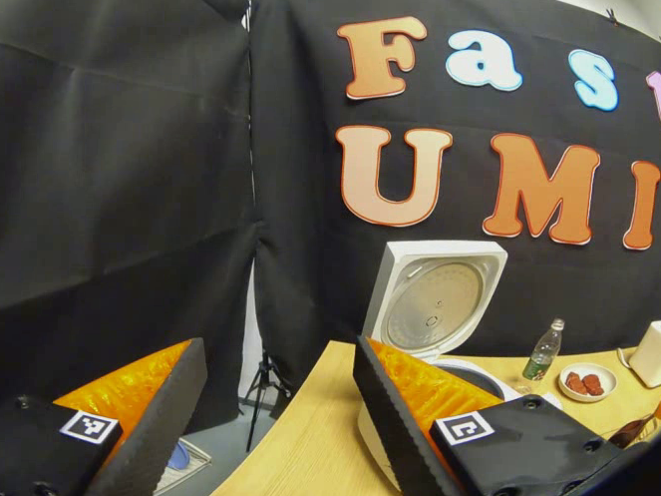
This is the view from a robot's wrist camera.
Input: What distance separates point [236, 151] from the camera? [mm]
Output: ~846mm.
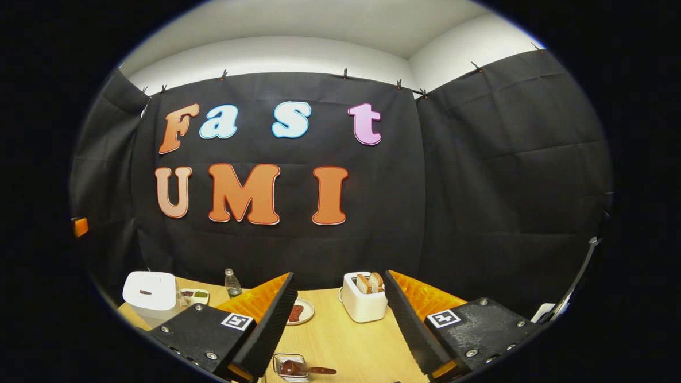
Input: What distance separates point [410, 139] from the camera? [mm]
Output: ~966mm.
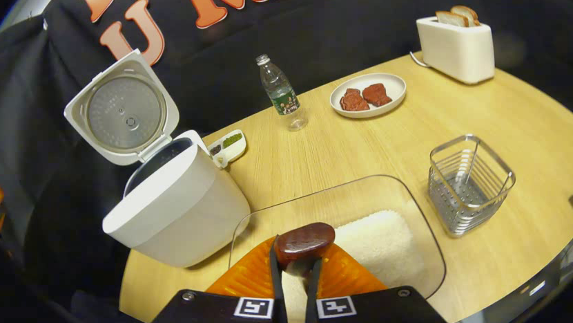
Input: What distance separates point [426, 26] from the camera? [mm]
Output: ~374mm.
